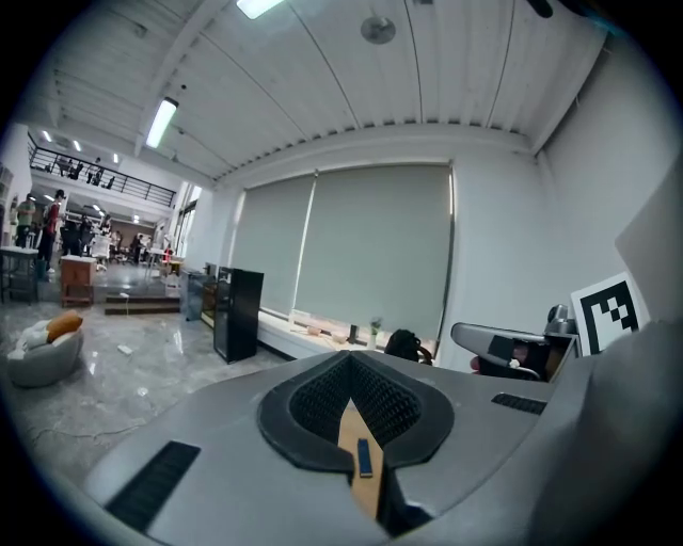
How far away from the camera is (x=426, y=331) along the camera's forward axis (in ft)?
4.727

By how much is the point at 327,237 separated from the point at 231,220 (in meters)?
2.154

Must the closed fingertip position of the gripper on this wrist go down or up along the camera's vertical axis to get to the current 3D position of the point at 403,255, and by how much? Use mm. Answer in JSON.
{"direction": "up", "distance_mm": 223}

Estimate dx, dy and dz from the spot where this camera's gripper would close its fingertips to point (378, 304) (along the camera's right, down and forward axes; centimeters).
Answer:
(31.9, 28.3, 152.8)

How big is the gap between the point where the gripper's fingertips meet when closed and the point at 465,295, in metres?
1.462

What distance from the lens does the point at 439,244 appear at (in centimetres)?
145.5

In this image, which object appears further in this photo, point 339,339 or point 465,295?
point 339,339

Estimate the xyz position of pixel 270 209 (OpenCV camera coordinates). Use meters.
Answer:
(-1.225, -1.010, 2.361)

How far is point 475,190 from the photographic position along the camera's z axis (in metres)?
1.179

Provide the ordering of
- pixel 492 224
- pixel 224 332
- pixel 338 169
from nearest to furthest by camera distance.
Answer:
1. pixel 492 224
2. pixel 224 332
3. pixel 338 169

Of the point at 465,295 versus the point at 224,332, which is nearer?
the point at 465,295

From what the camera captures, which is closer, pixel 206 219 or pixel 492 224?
pixel 492 224

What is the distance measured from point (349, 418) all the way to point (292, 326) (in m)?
1.503

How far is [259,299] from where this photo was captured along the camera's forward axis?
5.750ft

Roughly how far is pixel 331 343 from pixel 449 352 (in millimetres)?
1164

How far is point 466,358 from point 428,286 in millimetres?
749

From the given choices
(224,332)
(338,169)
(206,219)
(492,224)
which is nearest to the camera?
(492,224)

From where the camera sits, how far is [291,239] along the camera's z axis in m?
2.134

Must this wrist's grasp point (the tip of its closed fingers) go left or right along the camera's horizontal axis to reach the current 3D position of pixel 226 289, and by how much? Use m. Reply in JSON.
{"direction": "left", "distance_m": 1.263}

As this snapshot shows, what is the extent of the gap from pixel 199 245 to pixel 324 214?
3347 mm

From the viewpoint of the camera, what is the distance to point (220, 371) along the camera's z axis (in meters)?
1.226

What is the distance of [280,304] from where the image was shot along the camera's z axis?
213.3 centimetres

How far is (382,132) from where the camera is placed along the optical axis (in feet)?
4.723

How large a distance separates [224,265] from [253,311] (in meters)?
1.624

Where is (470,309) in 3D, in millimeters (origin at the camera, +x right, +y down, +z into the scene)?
(1036, 317, 1149)

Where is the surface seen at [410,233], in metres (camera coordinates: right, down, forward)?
(0.650, -0.402, 1.565)

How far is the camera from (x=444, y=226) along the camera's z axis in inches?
56.74
